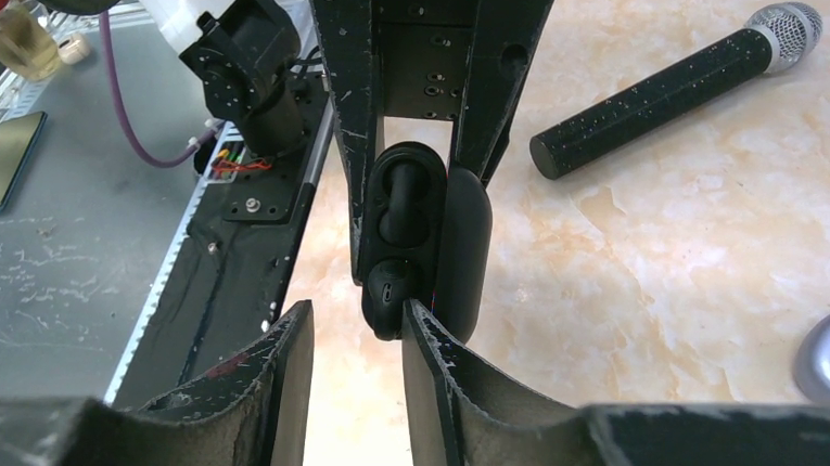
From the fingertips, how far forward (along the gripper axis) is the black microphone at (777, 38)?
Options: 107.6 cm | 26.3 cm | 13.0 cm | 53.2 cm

26.3 cm

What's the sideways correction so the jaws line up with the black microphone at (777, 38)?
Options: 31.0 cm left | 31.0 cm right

31.0 cm right

